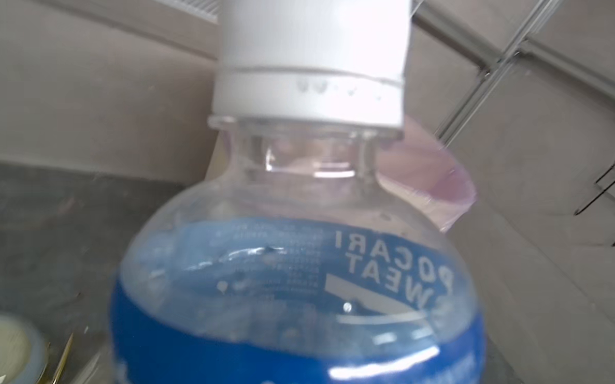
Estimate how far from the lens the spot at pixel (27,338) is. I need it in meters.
about 0.283 meters
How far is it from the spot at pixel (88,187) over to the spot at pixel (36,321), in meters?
about 0.216 meters
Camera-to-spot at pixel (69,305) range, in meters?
about 0.368 meters
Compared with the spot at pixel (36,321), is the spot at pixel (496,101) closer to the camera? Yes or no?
no
